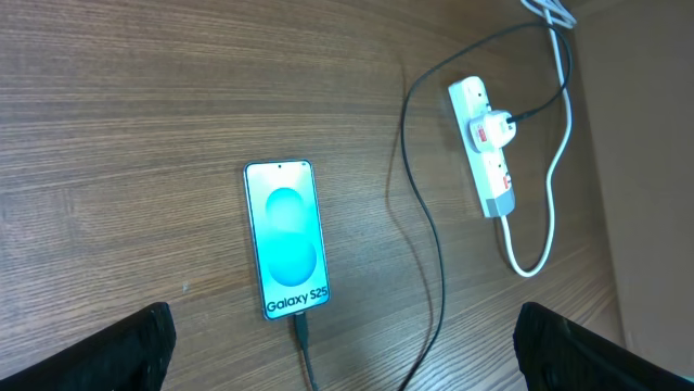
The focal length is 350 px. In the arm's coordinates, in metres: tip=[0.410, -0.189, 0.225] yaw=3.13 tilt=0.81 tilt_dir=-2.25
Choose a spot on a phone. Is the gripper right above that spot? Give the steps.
Phone: at (280, 183)
Going straight down, the gripper lands at: (189, 270)
Gap right in the picture: about 0.073 m
Gap up in the picture: about 0.081 m
Picture right, in the arm's axes = (cos(yaw), sin(yaw)) = (cos(3.13), sin(3.13)) = (-1.000, 0.012)
Picture up, in the arm's axes = (-sin(yaw), cos(yaw)) = (-0.012, -1.000)
Move = gap right * picture right + gap up * picture up = 0.073 * (-1.000, 0.012) + 0.081 * (-0.012, -1.000) = (-0.074, -0.080) m
Target = tip + move = (0.410, -0.189) + (-0.074, -0.080) = (0.336, -0.269) m
Distance to move = sqrt((-0.074)^2 + (-0.080)^2) = 0.109 m
Lined up (within 0.02 m)? 0.109 >= 0.02, so no
